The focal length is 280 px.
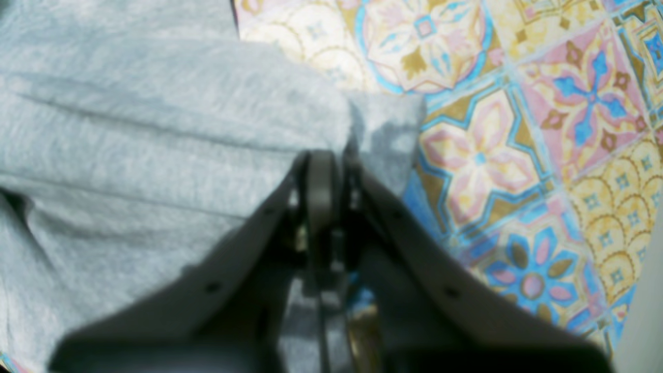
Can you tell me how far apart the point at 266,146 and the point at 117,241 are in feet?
0.29

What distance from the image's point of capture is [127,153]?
0.450 ft

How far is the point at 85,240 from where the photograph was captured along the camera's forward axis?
0.464 feet

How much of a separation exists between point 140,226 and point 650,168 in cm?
33.4

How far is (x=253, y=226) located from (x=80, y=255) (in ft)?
0.41

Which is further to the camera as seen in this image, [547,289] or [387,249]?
[547,289]

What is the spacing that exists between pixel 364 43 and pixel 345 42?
0.039 feet

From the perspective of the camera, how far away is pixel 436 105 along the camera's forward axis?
17.7 cm

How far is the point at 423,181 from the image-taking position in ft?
0.58

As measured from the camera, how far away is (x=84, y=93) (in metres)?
0.14

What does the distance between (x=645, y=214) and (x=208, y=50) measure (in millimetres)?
309

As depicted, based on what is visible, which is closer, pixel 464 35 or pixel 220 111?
pixel 220 111

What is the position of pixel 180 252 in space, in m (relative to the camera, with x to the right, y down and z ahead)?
(-0.078, 0.033, 0.146)

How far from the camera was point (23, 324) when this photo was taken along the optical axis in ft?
0.45

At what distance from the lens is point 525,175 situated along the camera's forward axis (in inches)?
7.36

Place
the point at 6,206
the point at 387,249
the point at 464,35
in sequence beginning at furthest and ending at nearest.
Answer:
the point at 464,35, the point at 6,206, the point at 387,249

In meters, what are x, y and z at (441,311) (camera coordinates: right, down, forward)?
(0.020, 0.022, 0.051)

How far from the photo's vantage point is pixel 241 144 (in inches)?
5.60

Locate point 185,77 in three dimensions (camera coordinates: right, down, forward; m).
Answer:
(-0.073, -0.055, 0.141)

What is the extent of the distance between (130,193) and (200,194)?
0.03m

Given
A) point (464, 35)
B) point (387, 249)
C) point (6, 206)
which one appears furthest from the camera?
point (464, 35)

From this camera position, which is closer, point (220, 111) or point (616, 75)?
point (220, 111)

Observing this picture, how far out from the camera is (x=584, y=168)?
0.19 m
